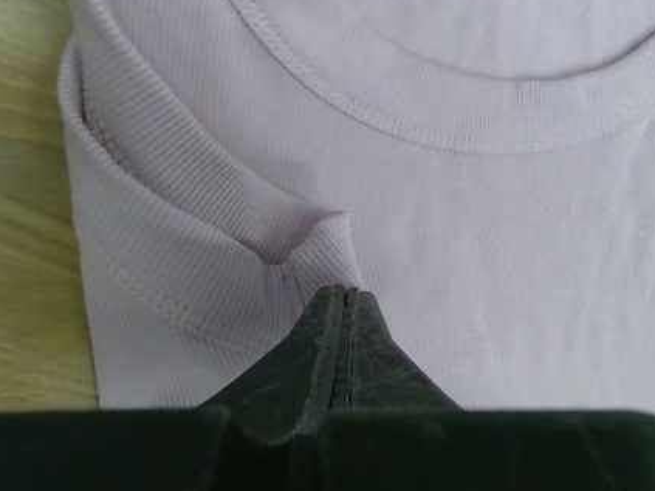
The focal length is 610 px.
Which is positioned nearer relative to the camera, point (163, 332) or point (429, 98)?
point (163, 332)

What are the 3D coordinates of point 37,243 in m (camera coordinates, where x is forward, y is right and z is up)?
(0.155, -0.072, 0.000)

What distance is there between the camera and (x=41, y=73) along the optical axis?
14.6 cm

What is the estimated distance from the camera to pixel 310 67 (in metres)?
0.169

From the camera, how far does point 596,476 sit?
0.031m

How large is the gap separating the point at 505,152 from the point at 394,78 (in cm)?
5.0

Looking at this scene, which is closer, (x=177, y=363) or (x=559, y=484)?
(x=559, y=484)

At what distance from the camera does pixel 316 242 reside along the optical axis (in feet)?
0.558

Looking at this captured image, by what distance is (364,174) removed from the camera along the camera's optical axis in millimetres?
184

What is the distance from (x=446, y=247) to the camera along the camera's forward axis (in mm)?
202

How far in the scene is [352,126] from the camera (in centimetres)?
17.9

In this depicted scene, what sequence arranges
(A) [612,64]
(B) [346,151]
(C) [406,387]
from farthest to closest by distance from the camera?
1. (A) [612,64]
2. (B) [346,151]
3. (C) [406,387]

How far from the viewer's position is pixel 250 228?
0.554 feet

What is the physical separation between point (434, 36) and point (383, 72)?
2.1 cm

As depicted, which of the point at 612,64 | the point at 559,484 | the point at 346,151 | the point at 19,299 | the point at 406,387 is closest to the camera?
the point at 559,484

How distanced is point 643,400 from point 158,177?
233 millimetres

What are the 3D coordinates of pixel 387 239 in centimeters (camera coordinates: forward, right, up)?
(19.3, 1.9, 0.2)

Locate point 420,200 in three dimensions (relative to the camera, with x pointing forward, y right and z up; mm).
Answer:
(194, 30, 15)

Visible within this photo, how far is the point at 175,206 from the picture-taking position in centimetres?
16.0

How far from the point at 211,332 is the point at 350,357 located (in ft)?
0.244

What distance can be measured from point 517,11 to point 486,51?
0.017 metres

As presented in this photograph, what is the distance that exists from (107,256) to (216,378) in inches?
1.74

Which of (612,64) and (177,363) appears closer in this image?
(177,363)
